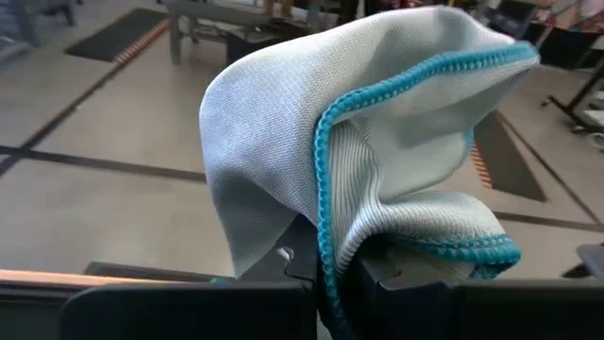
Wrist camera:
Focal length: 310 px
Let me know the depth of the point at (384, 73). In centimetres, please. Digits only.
9.4
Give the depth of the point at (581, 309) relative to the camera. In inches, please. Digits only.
1.4
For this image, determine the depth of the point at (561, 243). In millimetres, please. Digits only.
1955
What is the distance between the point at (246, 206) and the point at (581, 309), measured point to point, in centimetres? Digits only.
9.3
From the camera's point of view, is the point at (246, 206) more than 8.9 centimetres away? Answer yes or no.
yes
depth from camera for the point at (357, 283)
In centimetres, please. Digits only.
7.4
